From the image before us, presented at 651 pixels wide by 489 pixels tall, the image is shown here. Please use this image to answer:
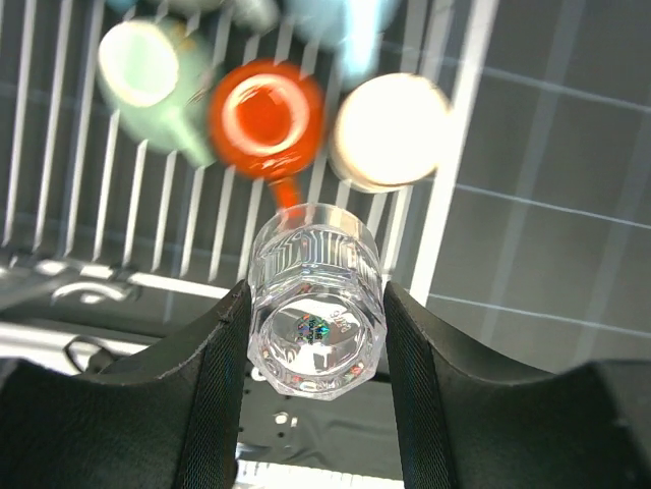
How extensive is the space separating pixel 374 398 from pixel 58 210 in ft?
1.138

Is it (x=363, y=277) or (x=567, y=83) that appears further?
(x=567, y=83)

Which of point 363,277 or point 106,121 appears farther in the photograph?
point 106,121

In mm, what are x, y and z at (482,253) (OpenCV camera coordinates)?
(153, 6, 389)

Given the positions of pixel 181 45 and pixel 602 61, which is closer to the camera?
pixel 181 45

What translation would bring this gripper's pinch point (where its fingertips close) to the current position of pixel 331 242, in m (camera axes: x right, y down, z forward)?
(0.005, -0.020, 0.005)

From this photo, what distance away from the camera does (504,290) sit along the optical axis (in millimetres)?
396

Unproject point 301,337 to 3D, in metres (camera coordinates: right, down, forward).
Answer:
(-0.009, 0.032, 0.140)

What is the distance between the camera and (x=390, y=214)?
14.86 inches

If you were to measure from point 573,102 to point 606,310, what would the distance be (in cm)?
21.1

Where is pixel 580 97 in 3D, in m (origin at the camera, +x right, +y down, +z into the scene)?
(0.241, -0.142, 0.375)

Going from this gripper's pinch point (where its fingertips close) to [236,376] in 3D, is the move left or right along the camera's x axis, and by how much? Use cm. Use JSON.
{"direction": "left", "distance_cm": 2.4}

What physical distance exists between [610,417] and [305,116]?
0.820 feet

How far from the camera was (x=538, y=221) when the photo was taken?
38.9 cm

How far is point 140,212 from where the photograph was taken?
1.189ft

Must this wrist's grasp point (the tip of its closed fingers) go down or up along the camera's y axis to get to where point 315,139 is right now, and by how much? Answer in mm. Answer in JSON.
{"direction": "up", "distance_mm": 92}

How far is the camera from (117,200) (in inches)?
14.15

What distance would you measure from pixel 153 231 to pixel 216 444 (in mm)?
306

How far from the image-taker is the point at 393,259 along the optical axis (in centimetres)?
38.3

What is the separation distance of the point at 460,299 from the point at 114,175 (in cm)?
34.5

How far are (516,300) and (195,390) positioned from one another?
38.4 cm

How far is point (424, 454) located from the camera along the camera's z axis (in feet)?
0.303

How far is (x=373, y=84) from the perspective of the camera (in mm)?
234

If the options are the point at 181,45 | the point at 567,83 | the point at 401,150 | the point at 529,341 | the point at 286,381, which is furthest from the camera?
the point at 529,341

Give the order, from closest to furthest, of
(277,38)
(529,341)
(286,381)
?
1. (286,381)
2. (277,38)
3. (529,341)

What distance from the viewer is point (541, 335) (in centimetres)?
40.5

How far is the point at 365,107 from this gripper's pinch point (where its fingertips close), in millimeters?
135
